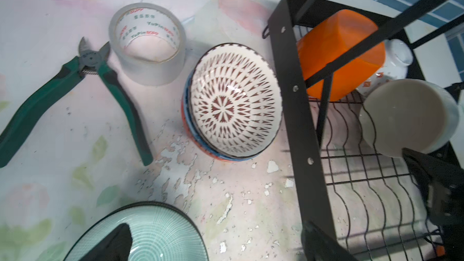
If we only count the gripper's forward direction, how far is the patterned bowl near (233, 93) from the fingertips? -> 16.5 cm
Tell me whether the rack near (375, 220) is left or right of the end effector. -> Right
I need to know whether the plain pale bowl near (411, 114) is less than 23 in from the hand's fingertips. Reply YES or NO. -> YES
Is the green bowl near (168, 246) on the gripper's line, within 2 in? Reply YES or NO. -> NO
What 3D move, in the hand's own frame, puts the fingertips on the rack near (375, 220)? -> 27.6 cm to the right, 17.3 cm down and 13.4 cm forward
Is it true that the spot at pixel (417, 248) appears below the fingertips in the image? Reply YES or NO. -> YES
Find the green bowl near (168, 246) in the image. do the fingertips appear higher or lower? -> Higher
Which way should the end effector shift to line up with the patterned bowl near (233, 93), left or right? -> Right
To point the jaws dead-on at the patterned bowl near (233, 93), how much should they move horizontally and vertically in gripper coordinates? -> 2.9 cm to the right and 2.3 cm up
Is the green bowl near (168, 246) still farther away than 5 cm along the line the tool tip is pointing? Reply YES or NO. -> NO
